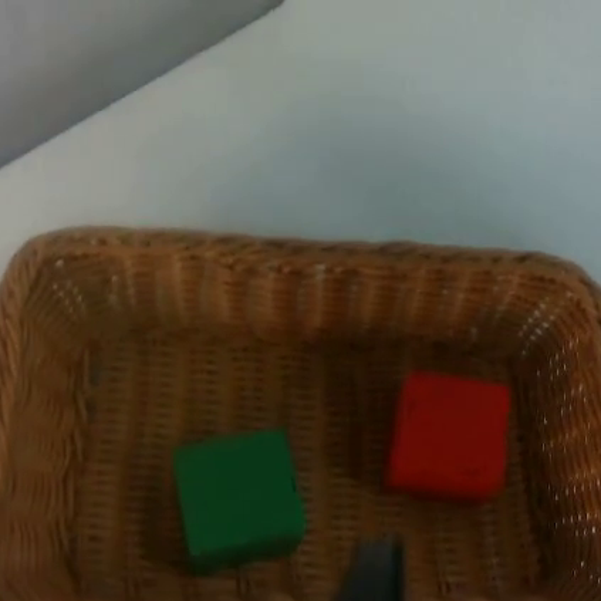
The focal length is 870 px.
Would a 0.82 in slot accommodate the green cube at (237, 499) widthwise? no
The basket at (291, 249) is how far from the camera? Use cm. 42.3 cm.
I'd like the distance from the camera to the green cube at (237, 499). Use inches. That's 14.5 in.
